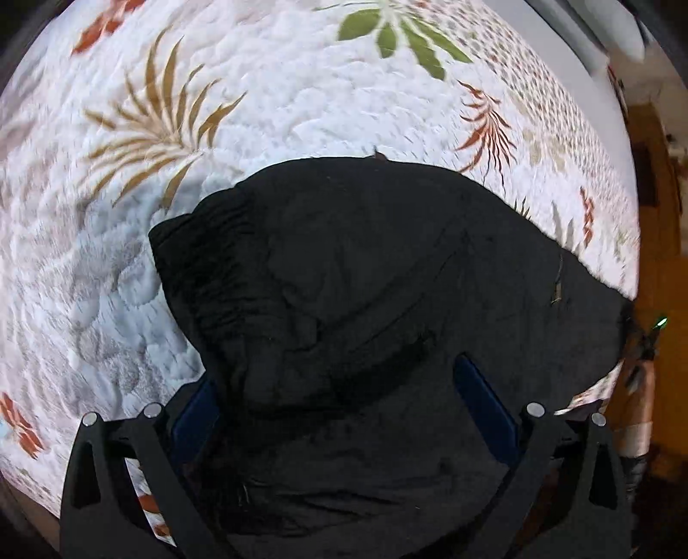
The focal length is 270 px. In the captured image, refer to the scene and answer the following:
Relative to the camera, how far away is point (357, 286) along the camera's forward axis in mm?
120

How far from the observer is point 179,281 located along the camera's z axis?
0.293 ft

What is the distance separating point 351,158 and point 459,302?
0.104m

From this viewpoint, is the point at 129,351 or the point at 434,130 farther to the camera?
the point at 434,130

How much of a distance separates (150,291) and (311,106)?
0.109 m

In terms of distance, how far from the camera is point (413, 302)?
0.442 ft

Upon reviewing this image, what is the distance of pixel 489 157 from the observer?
0.513 ft

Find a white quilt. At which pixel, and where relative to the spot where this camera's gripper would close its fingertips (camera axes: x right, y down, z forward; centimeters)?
(280, 86), offset (-3.1, -12.8, -3.4)

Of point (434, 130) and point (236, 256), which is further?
point (434, 130)

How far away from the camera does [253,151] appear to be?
0.097 metres

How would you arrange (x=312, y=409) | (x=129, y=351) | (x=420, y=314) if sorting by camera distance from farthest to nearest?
(x=420, y=314) > (x=312, y=409) > (x=129, y=351)

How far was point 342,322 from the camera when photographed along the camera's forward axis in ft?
0.390

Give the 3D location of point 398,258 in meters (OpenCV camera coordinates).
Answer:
(0.026, -0.012, 0.128)

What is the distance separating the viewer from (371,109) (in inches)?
4.56

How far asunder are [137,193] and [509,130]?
262mm

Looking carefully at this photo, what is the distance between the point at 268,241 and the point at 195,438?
0.269ft

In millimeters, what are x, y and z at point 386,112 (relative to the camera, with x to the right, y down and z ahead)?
(22, -92, 119)

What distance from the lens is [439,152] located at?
0.447ft
